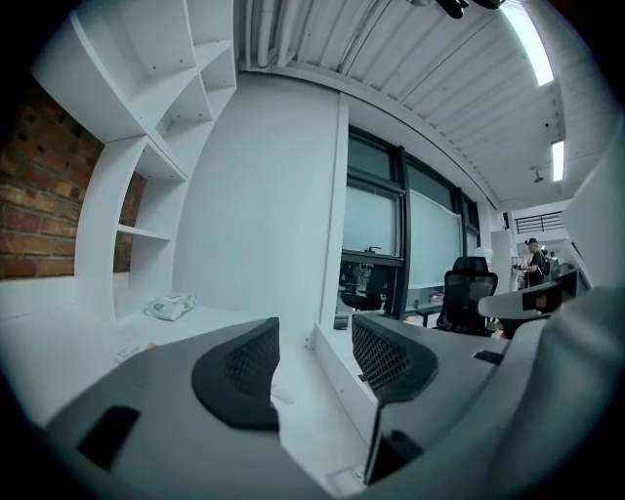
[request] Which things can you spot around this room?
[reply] I can see white shelves, a brick wall, dark-framed windows, a black office chair, ceiling lights, a person and a soft white packet on a white surface.
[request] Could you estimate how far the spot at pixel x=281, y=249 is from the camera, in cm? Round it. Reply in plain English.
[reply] The camera sees the spot at pixel x=281, y=249 at a depth of 84 centimetres.
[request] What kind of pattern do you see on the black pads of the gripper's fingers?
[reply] A mesh of small holes
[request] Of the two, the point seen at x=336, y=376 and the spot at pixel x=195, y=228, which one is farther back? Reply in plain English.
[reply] Checking the point seen at x=336, y=376 against the spot at pixel x=195, y=228, the farther from the camera turns out to be the spot at pixel x=195, y=228.
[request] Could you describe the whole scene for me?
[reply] This is a fisheye view of a bright indoor workspace, with a two-fingered gripper reaching in over a white surface. White shelves stand in front of a brick wall on the left, while windows with pale blinds and a black office chair are on the right. A person wearing a dark cap stands in the background under ceiling lights.
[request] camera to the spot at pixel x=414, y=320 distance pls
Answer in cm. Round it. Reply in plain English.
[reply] The depth of the spot at pixel x=414, y=320 is 138 centimetres.
